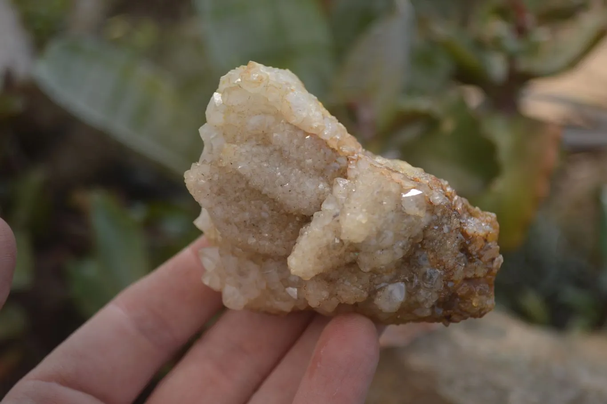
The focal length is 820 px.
To pick up the quartz specimen, how wide is it across, in centimeters? Leave out the unit.
5.6
Pick the nearer of the quartz specimen and the blurred green leaf @ (x=122, y=99).
quartz specimen
How long is the quartz specimen physically, in centimeters? Leave out the unit.
10.3
Please compute the straight-line distance between the quartz specimen @ (x=328, y=215) and the blurred green leaf @ (x=122, y=99). (in centimeters) Leave out the unit.
15.0
